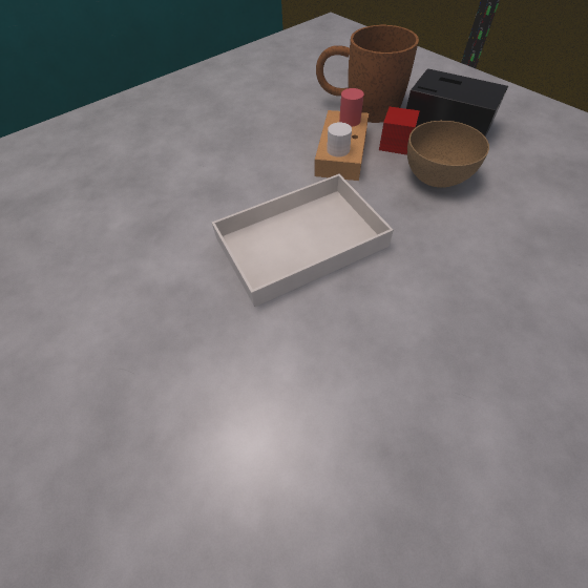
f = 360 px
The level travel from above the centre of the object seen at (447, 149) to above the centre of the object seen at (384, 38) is 15.9 cm.
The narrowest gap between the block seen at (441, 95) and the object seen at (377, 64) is 1.2 cm.
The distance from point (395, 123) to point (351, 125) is 5.2 cm.
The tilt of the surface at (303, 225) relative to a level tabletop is 0°.
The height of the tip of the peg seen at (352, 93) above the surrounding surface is 3.3 cm.
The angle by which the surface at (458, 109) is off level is 90°.
